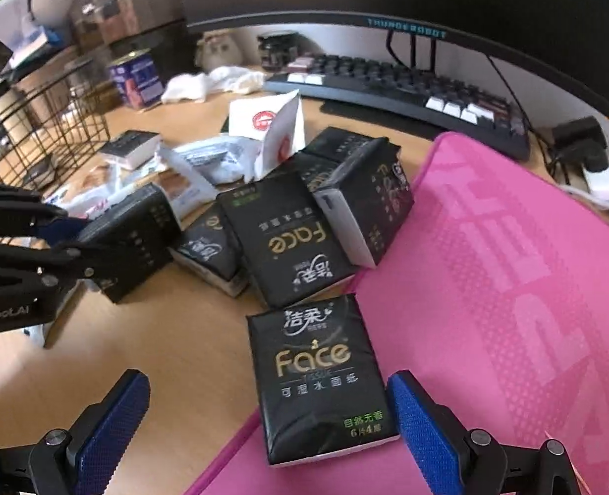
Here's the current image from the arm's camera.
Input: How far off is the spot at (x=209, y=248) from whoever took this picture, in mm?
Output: approximately 155 mm
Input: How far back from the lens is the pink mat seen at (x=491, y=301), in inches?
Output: approximately 5.8 in
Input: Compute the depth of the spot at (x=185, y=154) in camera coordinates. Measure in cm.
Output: approximately 21.5 cm
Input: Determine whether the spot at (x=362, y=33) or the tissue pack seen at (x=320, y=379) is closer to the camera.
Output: the tissue pack seen at (x=320, y=379)
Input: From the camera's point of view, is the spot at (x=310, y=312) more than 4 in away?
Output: yes
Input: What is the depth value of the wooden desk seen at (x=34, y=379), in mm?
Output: approximately 123 mm
